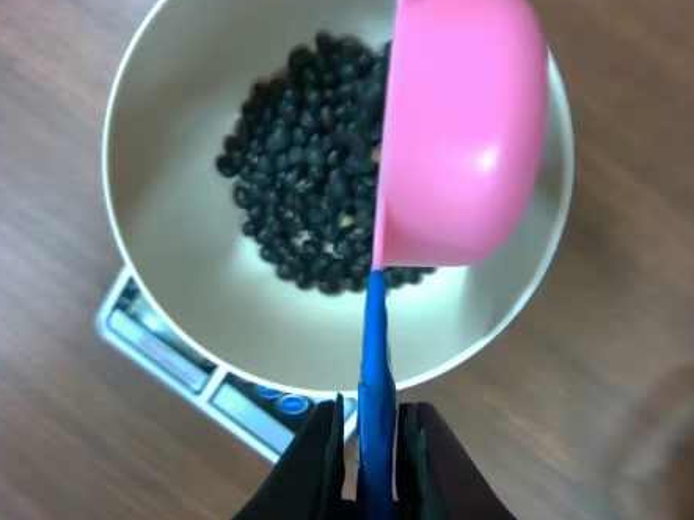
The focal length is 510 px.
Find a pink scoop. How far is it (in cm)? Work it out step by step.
Position in the image: (465, 123)
Opposite edges: (384, 115), (544, 130)
Span in pixels = √((544 − 384)² + (130 − 115)²) = 161 px
Real span ≈ 3.3 cm
Distance = focal length × real span ÷ span in pixels = 510 × 3.3 ÷ 161 = 10.5 cm
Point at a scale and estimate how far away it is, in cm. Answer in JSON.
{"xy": [262, 413], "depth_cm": 27.8}
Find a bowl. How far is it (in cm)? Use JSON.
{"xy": [245, 7], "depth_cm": 20.3}
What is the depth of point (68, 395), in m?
0.309
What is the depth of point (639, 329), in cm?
27.4
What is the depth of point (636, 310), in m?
0.273
